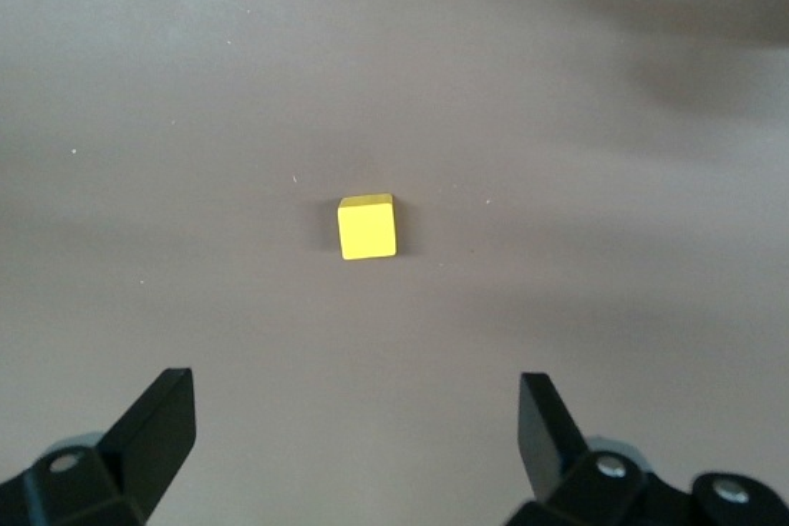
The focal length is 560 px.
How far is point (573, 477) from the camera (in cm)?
10.3
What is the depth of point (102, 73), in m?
0.532
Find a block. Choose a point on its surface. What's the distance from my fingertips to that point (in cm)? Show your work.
Where the fingertips would meet: at (362, 386), depth ≈ 16.4 cm
Block: at (367, 227), depth ≈ 50.6 cm
Ahead = object depth - fingertip depth = 50.6 - 16.4 = 34.2 cm
Right of the fingertips ≈ -1.8 cm
Down from the fingertips ≈ -2.1 cm
Total distance = √(ahead² + right² + down²) = √(34.2² + (-1.8)² + (-2.1)²) = 34.3 cm
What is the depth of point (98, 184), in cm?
55.3
